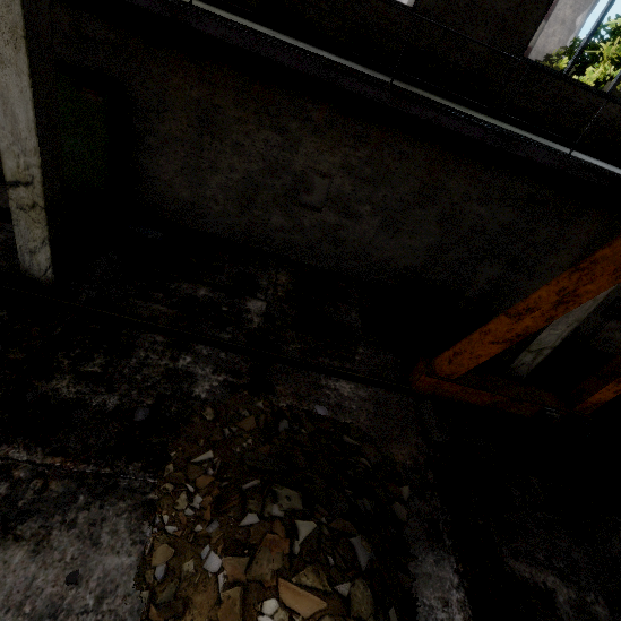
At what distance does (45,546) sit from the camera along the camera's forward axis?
3246mm

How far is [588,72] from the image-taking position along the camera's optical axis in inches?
536

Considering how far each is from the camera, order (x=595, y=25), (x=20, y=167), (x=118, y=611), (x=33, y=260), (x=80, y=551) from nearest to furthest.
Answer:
(x=118, y=611) < (x=80, y=551) < (x=20, y=167) < (x=33, y=260) < (x=595, y=25)

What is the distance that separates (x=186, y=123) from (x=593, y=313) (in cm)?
1066

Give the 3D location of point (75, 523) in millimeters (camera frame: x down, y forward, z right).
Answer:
(2014, 3443, -2237)

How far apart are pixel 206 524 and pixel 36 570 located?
142 cm

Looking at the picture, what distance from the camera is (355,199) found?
769 cm

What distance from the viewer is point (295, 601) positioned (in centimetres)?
301

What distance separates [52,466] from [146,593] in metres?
1.59

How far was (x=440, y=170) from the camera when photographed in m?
7.30

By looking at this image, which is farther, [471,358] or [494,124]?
[471,358]

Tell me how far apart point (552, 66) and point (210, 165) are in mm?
14539

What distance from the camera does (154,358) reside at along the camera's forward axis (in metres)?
5.16

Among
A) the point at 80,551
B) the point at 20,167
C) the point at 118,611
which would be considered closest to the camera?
the point at 118,611

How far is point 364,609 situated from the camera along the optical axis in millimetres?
3189

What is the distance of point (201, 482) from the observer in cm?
407

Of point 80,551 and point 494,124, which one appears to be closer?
point 80,551

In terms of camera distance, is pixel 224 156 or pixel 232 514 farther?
pixel 224 156

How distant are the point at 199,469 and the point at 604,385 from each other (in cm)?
611

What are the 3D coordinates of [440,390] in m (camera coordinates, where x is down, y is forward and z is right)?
(1.33, 6.09, 2.16)

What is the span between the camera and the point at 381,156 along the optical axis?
7158 mm

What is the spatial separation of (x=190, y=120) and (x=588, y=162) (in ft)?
21.3

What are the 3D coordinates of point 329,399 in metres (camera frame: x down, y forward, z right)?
(1.37, 5.63, 0.29)
